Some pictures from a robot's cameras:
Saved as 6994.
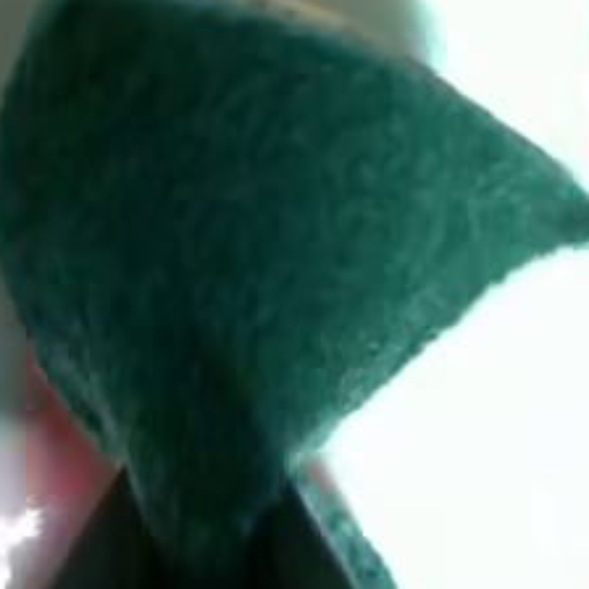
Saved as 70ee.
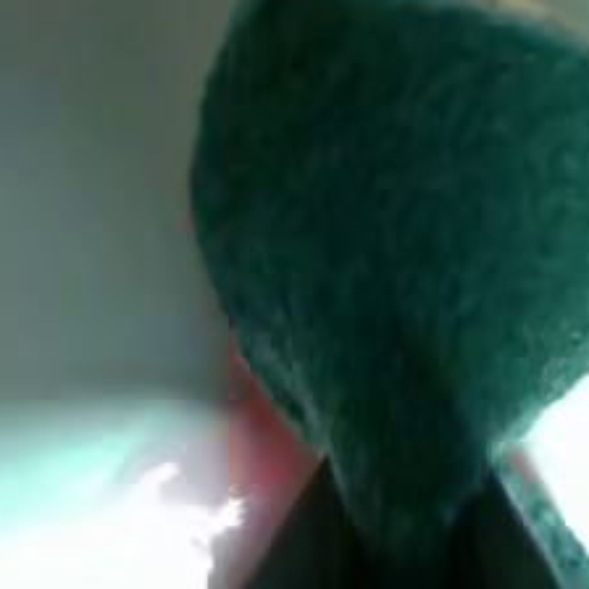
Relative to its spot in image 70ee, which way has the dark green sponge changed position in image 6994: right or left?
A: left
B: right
A
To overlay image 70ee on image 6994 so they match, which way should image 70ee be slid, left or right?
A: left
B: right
A
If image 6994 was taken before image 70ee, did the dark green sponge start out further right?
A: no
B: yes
A
